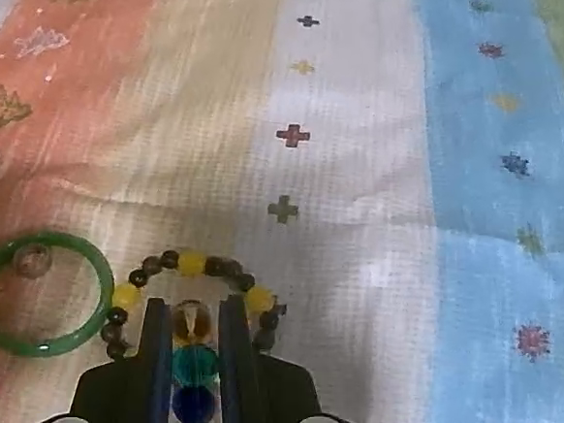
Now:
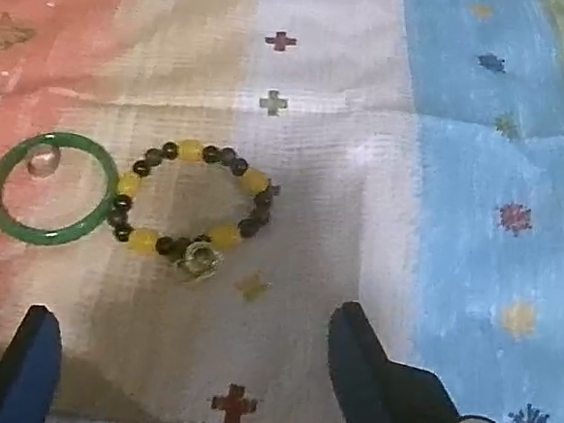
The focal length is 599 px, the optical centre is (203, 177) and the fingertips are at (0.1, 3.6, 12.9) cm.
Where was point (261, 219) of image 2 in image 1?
[265, 343]
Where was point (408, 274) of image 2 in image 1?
[419, 407]
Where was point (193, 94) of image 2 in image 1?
[197, 194]
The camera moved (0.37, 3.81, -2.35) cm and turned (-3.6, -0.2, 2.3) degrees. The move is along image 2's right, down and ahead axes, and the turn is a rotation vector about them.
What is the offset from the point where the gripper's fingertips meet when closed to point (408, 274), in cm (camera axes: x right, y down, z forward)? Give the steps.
Match in image 1: (419, 407)
Lens distortion: too large to triangulate
Depth ≈ 27.4 cm
Right of the camera ≈ 9.9 cm
Down from the camera ≈ 4.6 cm
From the fingertips = (right, down, depth) - fingertips = (9.9, 4.6, 27.4) - (0.1, 3.6, 12.9) = (9.8, 1.0, 14.5) cm
Is that point where the fingertips would close? no
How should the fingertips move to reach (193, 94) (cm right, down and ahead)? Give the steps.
Match in image 1: (197, 194)
Lens distortion: small
Corrected for the turn = (197, 194) rotated by (3.6, 0.2, -2.3) degrees = (199, 157)
Parallax in y = 157 - 94 = 63 px
Pixels from centre = 157 - 177 = -20 px
Depth = (focal length * move down - pixels from centre * move ahead) / parallax = (599 * 3.81 - (-20) * (-2.35)) / 63 = (2282.19 - 47) / 63 = 2235.19 / 63 = 35.5 cm
Right of the camera = (x - centre x) * depth / focal length = (193 - 203) * 35.5 / 599 = -0.6 cm
Down from the camera = (y - centre y) * depth / focal length = (94 - 177) * 35.5 / 599 = -4.9 cm
From the fingertips = (right, down, depth) - fingertips = (-0.6, -4.9, 35.5) - (0.1, 3.6, 12.9) = (-0.7, -8.5, 22.6) cm
Is that point where the fingertips would close? no
